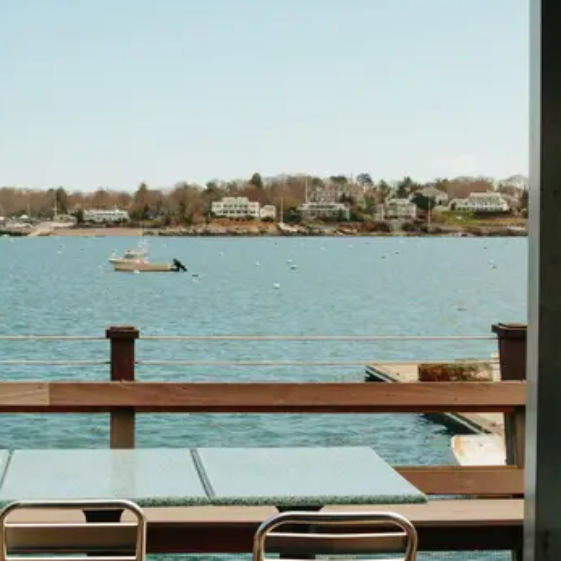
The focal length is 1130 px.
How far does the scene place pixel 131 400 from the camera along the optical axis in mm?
4060

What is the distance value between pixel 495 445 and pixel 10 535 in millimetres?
11910

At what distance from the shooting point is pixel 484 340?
18.1ft

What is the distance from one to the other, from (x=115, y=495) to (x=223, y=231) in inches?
1251

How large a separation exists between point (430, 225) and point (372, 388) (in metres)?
28.2

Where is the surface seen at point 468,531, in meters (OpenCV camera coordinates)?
(0.63, 0.84, 3.86)

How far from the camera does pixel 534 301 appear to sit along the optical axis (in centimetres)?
228

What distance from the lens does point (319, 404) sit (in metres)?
4.20

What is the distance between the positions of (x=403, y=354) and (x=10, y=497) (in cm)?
3491

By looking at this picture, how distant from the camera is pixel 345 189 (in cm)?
3337

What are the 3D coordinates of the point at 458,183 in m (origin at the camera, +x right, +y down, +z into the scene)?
(5.21, -2.84, 34.37)

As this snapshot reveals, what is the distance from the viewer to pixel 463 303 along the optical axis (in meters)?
46.9

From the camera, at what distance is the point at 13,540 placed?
2.75 m

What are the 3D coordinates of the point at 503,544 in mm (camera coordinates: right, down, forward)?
(759, 903, 3928)

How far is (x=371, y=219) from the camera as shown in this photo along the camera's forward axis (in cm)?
3063

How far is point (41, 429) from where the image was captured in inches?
775

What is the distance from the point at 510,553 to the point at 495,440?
1016cm
